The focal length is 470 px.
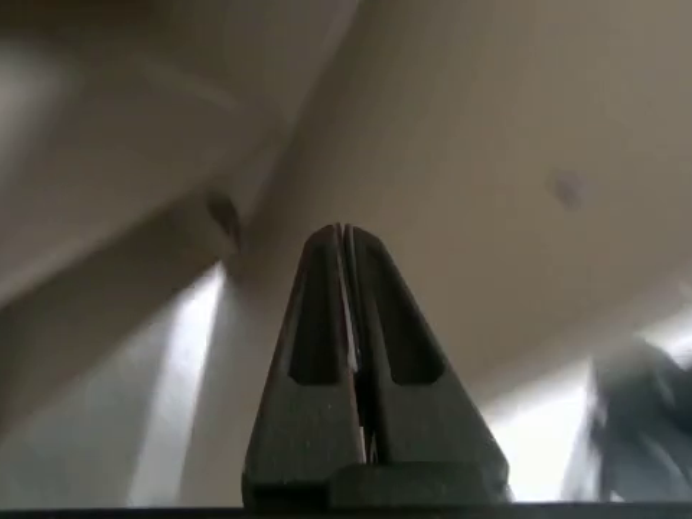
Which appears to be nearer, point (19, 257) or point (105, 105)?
point (19, 257)

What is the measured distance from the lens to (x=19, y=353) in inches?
18.35

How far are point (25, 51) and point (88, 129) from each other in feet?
0.33

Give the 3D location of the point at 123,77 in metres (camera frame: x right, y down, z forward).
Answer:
(-0.205, -0.168, 0.417)

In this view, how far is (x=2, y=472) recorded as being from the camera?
0.52m

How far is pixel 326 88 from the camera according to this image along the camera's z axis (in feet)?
1.48

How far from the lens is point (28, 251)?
11.22 inches

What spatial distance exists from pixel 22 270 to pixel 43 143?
0.369 ft

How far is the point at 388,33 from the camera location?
404mm

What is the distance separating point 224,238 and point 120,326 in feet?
0.55

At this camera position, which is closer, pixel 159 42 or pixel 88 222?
pixel 88 222

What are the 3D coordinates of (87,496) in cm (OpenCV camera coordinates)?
(-32.2, 29.6, 55.1)

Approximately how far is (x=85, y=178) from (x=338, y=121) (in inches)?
9.30

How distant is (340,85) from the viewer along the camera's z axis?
443 millimetres

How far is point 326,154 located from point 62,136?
242 millimetres

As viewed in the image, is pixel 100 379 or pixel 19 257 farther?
pixel 100 379

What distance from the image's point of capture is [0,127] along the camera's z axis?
32.3cm

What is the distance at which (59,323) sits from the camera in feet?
1.65

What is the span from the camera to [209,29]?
0.47m

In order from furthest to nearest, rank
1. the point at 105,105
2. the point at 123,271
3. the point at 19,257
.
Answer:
the point at 123,271
the point at 105,105
the point at 19,257

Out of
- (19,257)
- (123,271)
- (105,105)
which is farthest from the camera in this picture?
(123,271)

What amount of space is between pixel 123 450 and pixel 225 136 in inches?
17.57

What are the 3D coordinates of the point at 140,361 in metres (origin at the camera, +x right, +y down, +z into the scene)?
(-0.305, 0.151, 0.670)
